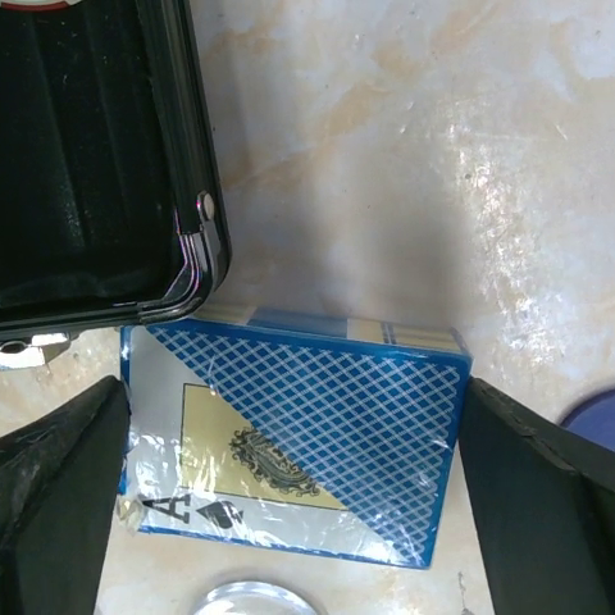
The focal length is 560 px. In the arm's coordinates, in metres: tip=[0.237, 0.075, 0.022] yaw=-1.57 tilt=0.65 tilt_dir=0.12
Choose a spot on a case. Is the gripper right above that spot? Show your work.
Case: pixel (73, 86)
Where the gripper would land: (302, 387)
Error right in the picture ≈ -0.058 m
Error up in the picture ≈ 0.077 m
Picture right, in the arm's axes = (cos(yaw), sin(yaw)) = (cos(-1.57), sin(-1.57)) = (0.001, -1.000)
Picture up, in the arm's axes = (-sin(yaw), cos(yaw)) = (1.000, 0.001)
Move = error right × picture right + error up × picture up = -0.058 × (0.001, -1.000) + 0.077 × (1.000, 0.001) = (0.077, 0.058) m
Goal = tip + move = (0.237, 0.075) + (0.077, 0.058) = (0.314, 0.133) m
Length of the move = √(0.077² + 0.058²) = 0.096 m
Lined up (within 0.02 m)? 0.096 ≥ 0.02, so no
